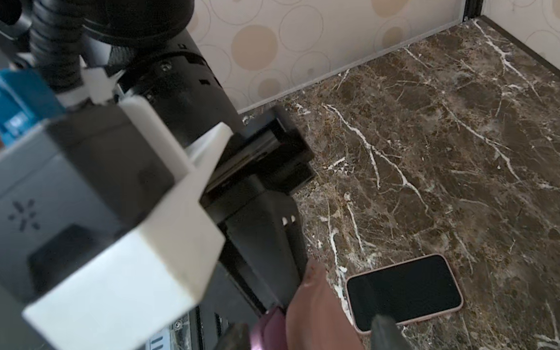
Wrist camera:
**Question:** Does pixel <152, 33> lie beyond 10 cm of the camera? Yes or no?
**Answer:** yes

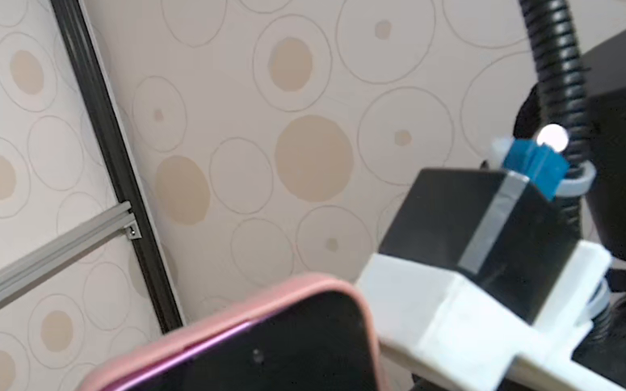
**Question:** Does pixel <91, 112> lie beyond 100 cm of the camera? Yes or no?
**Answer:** no

